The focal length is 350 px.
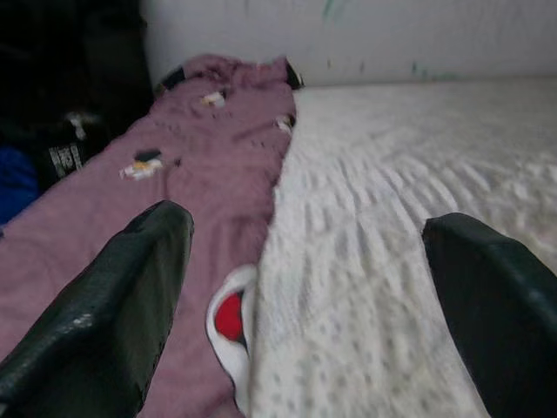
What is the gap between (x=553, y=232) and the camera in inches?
17.21

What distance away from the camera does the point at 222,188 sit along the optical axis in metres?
0.542

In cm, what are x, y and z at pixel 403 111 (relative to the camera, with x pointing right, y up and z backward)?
(33.9, 25.4, -95.0)

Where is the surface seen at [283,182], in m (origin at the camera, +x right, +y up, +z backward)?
(0.010, 0.042, -0.617)

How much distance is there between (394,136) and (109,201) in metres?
0.594

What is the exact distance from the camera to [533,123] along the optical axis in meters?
0.808

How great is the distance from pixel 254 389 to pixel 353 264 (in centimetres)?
18.4

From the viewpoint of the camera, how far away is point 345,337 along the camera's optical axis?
1.061 ft

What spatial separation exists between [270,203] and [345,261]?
0.156m

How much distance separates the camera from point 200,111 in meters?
0.952

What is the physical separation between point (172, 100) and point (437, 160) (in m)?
0.767

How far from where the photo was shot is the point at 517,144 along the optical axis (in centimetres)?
69.6

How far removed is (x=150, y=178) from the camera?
2.068 ft

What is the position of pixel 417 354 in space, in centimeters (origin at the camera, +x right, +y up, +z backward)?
(12.0, -12.7, -30.1)

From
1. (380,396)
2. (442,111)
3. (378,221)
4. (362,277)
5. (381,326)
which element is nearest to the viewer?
(380,396)

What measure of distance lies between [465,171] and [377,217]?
0.227m

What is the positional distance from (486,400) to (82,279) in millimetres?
84

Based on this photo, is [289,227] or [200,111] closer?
[289,227]

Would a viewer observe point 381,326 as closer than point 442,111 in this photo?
Yes

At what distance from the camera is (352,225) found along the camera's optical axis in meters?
0.482

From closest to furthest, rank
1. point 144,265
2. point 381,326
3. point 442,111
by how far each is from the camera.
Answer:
point 144,265, point 381,326, point 442,111

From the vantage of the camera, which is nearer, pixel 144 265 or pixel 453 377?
pixel 144 265

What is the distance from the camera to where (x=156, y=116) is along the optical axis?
3.110ft
